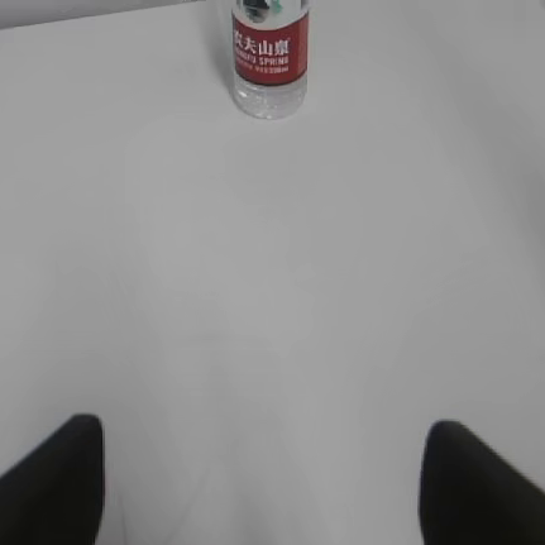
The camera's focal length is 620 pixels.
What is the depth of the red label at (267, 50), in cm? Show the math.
Physical span ≈ 5.7 cm
Endpoints: (234, 51), (306, 49)
Span in the image = √((306 - 234)² + (51 - 49)²) = 72 px
Distance = focal length · physical span / span in the image = 620 · 5.7 / 72 = 49.1 cm
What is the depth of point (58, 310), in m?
0.412
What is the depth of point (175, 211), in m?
0.464
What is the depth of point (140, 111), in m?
0.544
